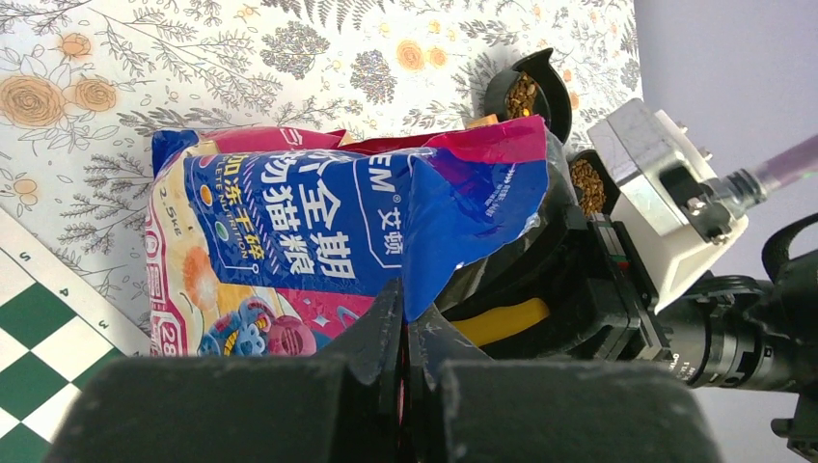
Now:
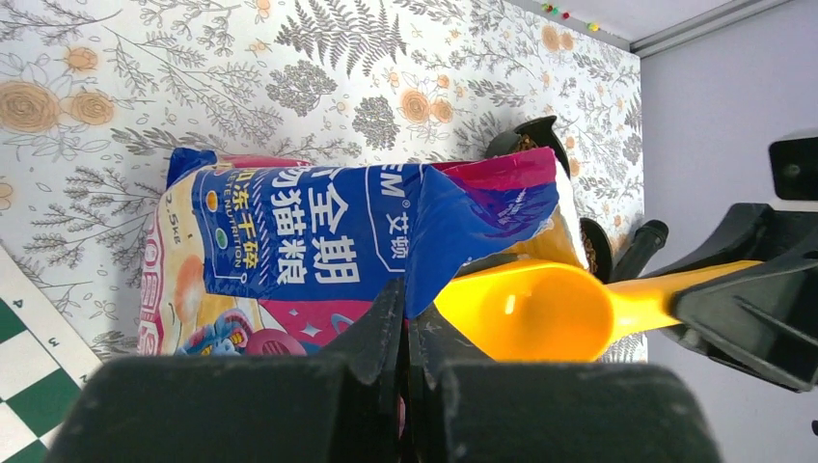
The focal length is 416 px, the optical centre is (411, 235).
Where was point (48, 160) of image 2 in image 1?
[64, 152]
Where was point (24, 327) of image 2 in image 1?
[74, 313]
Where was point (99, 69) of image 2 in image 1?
[95, 54]
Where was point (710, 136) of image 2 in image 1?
[709, 51]
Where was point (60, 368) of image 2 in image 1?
[114, 348]
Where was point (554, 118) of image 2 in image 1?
[550, 50]
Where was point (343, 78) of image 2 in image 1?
[335, 35]
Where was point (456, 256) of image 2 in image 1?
moved
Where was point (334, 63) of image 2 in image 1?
[323, 20]
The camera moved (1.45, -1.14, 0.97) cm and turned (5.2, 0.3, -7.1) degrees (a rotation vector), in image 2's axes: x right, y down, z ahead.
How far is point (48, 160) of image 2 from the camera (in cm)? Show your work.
In image 1: (64, 152)
Lens distortion: small
Without the rotation = (64, 152) rotated by (-5.2, -0.3, 7.1) degrees = (77, 149)
Disparity in x = 77 - 48 = 29 px
Pixels from centre = 77 - 411 = -334 px
Depth = (focal length × move right - pixels from centre × move ahead) / disparity = (416 × 1.45 - (-334) × 0.97) / 29 = (603.2 - (-323.98)) / 29 = 927.18 / 29 = 32.0 cm
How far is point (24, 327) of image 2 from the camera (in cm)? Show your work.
In image 1: (74, 313)
Lens distortion: small
Without the rotation = (74, 313) rotated by (-5.2, -0.3, 7.1) degrees = (55, 309)
Disparity in x = 55 - 24 = 31 px
Pixels from centre = 55 - 411 = -356 px
Depth = (focal length × move right - pixels from centre × move ahead) / disparity = (416 × 1.45 - (-356) × 0.97) / 31 = (603.2 - (-345.32)) / 31 = 948.52 / 31 = 30.6 cm
